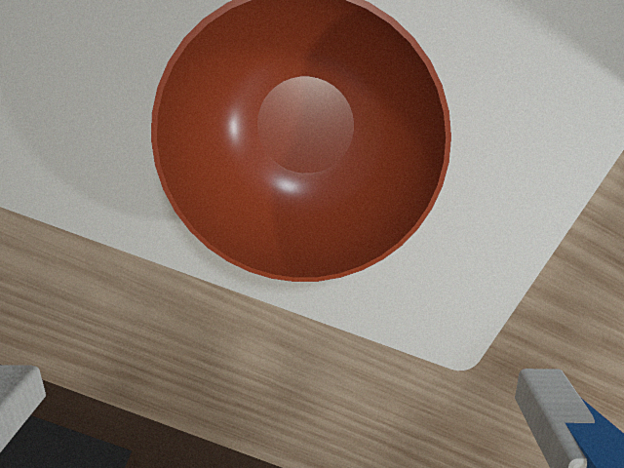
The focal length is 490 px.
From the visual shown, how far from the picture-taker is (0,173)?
338 millimetres

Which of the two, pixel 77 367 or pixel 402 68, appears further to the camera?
pixel 77 367

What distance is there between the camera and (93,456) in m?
1.439

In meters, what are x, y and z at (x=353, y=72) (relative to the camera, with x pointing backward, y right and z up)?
(-0.299, 0.025, 0.098)

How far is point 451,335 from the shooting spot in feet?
1.265

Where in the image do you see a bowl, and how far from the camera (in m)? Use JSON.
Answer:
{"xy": [300, 136], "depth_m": 0.320}

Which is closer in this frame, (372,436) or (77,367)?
(77,367)

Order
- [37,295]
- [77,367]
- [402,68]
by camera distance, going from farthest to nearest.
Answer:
[77,367] → [37,295] → [402,68]

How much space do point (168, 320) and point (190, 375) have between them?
54mm

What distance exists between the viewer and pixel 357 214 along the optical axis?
1.041 ft

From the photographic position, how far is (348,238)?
0.310m

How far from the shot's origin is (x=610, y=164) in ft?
1.076

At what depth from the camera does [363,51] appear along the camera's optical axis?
282mm

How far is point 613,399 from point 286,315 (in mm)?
289

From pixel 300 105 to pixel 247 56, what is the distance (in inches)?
1.76

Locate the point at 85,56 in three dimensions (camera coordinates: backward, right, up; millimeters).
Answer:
(-307, -138, 108)

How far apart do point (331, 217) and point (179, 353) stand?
0.173 m

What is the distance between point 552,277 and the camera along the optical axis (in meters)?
0.364
